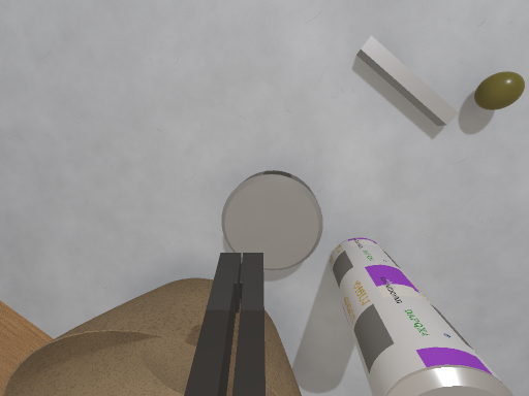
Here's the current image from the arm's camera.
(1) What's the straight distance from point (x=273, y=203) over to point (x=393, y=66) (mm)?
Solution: about 137 mm
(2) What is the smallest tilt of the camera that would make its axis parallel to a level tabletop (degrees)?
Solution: about 75 degrees
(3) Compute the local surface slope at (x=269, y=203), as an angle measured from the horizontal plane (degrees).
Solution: about 0 degrees
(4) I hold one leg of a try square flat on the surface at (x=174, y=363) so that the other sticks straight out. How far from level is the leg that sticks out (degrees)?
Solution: about 90 degrees
